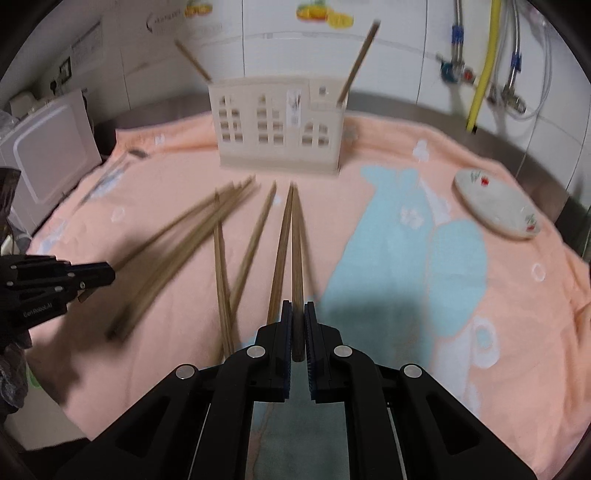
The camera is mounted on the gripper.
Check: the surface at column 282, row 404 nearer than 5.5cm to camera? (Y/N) N.
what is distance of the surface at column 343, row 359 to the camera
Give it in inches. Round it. 3in.
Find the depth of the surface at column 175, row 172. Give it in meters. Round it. 0.33m.
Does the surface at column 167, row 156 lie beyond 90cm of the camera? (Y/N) N.
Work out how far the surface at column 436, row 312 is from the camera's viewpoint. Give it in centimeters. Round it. 17cm.
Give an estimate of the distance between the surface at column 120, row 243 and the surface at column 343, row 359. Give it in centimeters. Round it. 28cm.
